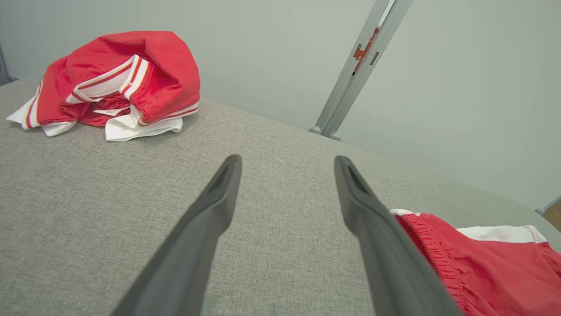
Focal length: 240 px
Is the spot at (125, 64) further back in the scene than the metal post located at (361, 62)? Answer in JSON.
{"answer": false}

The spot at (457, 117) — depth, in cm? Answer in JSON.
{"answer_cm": 68.8}

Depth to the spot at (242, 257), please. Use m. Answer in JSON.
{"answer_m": 0.194}

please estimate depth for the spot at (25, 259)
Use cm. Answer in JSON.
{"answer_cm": 14.7}

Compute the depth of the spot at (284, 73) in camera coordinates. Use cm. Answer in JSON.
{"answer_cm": 63.7}

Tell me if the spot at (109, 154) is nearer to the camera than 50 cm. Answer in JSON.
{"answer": true}

